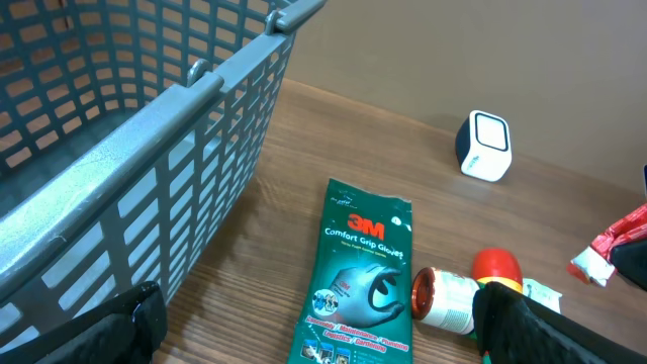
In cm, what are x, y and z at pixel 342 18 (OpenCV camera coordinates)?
(3.4, -32.3, 64.2)

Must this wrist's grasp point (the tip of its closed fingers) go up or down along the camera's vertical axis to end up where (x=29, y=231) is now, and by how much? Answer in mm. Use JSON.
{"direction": "up", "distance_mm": 22}

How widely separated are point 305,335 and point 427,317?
0.453 feet

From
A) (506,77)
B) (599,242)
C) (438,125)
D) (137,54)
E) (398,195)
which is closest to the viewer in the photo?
(599,242)

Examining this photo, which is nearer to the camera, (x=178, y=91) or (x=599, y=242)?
(x=178, y=91)

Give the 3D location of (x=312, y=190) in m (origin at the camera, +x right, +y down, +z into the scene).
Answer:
(-0.019, 0.012, 0.512)

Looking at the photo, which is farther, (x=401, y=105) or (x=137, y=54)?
(x=401, y=105)

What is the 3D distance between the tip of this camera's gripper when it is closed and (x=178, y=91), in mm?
100

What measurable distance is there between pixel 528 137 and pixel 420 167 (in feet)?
1.011

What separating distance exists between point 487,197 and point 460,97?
0.229m

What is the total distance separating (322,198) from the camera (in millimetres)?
505

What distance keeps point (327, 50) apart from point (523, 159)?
0.515 metres

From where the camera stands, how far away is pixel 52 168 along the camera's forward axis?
1.268 feet

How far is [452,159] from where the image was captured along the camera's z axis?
0.682 m

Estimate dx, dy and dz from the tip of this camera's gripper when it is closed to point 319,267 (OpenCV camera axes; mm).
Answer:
(-5, 69, 304)

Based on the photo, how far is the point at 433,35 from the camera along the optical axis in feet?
2.083

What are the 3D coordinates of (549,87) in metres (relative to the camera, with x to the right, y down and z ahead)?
(0.457, -0.194, 0.661)

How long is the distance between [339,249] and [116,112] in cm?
37.9

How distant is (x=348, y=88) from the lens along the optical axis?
2.414ft

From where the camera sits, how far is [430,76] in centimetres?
68.7

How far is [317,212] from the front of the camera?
1.581ft

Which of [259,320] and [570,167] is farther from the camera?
[570,167]

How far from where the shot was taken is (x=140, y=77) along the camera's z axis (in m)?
0.463

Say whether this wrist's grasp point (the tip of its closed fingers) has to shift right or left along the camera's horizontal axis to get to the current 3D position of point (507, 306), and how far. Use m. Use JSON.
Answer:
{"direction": "right", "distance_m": 0.048}

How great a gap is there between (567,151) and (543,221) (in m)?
0.245

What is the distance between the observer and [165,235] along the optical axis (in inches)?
8.15

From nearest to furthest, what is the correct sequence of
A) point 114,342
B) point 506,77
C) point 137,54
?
point 114,342, point 137,54, point 506,77
